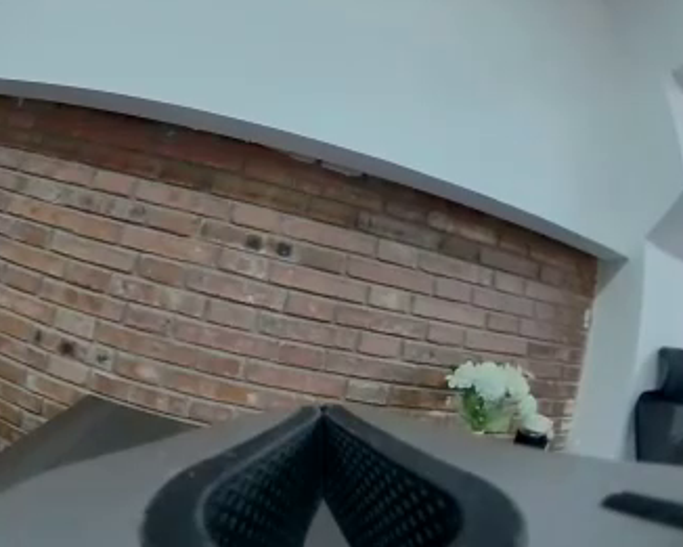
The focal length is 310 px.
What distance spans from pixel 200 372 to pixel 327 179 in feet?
1.803

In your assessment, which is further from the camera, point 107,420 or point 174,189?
point 174,189

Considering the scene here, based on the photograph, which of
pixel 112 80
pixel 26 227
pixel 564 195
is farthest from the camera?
pixel 564 195

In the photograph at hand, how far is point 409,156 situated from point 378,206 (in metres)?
0.162

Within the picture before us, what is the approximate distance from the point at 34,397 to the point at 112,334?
0.950 feet

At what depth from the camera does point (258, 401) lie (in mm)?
696

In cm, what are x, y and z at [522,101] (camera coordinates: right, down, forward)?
(51.8, -47.0, 75.4)

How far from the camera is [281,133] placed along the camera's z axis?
1.984 feet

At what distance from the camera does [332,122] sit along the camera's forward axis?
2.032 feet

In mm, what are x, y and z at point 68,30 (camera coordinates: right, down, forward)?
(-654, -579, 469)

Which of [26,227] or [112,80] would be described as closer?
[112,80]

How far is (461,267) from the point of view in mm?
835

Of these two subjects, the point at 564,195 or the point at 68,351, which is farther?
the point at 564,195

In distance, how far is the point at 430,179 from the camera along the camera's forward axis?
0.685 metres

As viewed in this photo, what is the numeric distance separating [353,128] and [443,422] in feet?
2.528

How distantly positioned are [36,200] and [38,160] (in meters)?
0.110

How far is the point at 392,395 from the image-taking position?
30.49 inches

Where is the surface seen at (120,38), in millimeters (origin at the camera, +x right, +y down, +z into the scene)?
(-500, -532, 506)

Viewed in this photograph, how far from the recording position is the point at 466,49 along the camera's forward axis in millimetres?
716

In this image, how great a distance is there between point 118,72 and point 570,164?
47.13 inches

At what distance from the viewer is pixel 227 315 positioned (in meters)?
0.687

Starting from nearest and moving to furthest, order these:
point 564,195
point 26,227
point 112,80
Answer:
point 112,80, point 26,227, point 564,195

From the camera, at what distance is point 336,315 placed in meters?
0.747
